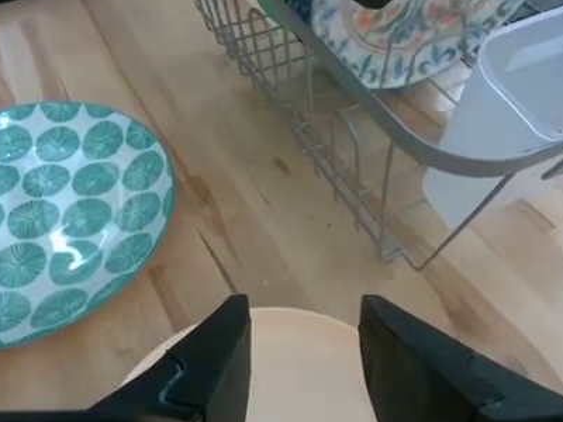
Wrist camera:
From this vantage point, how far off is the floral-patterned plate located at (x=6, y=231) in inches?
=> 12.4 inches.
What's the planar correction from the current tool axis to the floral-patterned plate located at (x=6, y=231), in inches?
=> 7.8 inches left; 2.0 inches down.
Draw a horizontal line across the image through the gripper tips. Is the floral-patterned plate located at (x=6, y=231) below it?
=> No.
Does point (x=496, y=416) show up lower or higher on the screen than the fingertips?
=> Lower.
